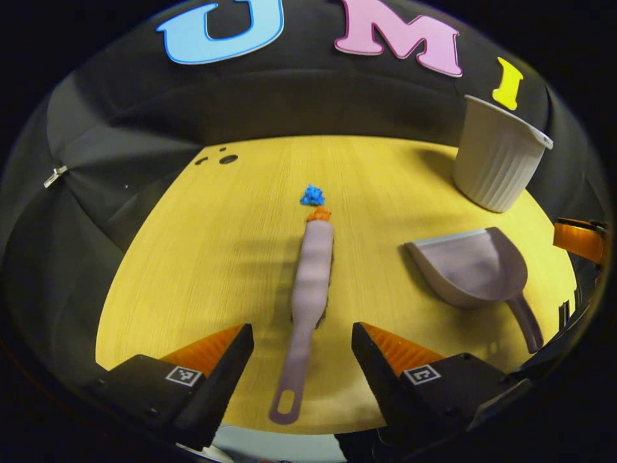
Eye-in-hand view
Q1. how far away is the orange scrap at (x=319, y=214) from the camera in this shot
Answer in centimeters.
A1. 31.9

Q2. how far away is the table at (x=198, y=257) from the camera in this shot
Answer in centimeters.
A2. 28.9

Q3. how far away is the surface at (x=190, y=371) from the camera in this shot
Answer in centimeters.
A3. 6.3

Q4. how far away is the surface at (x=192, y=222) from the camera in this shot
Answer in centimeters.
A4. 34.3

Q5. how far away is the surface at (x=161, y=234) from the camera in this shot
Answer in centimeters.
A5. 32.6

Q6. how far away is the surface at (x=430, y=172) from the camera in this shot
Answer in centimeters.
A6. 44.2

